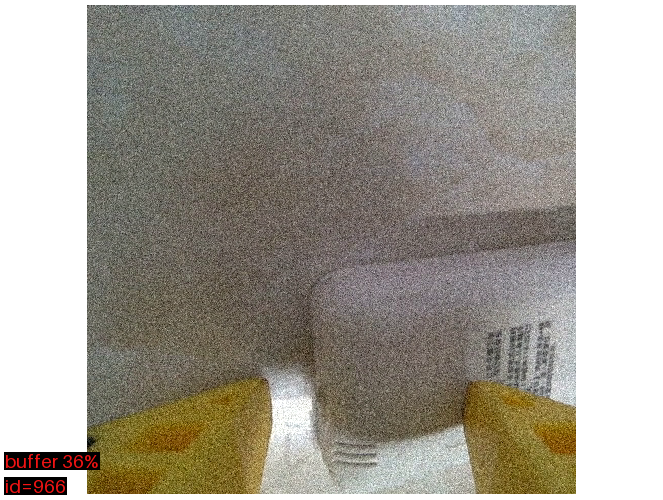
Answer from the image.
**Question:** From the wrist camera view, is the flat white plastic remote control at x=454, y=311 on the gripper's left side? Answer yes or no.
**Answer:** No.

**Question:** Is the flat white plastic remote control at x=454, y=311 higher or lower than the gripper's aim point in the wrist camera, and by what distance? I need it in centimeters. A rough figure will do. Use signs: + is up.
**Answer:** 2

